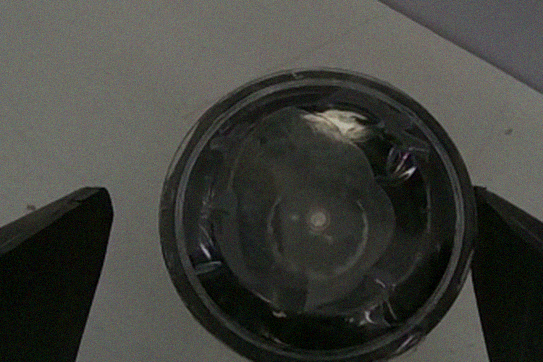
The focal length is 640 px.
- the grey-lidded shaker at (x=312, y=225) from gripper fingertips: 27 millimetres
